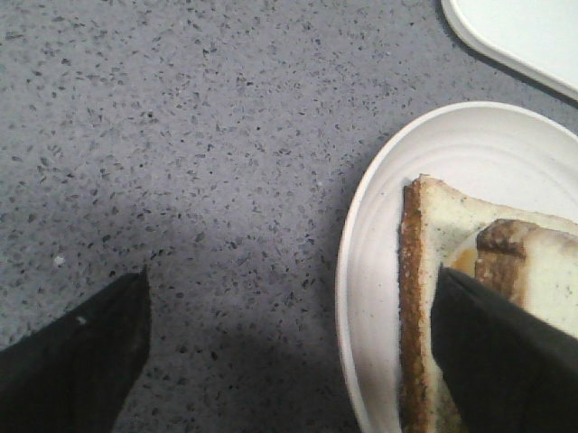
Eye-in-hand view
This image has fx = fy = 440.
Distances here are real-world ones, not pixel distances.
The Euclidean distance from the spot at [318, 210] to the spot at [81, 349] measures 13 cm.
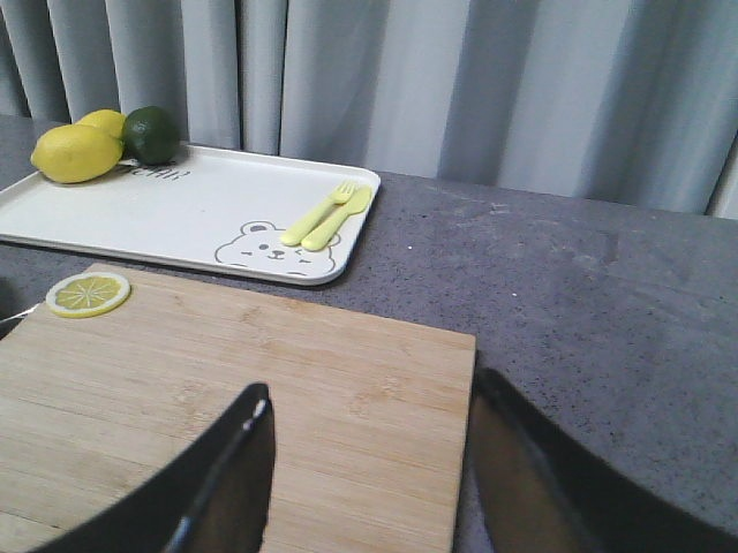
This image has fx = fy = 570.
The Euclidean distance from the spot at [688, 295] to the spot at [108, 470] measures 50 cm.
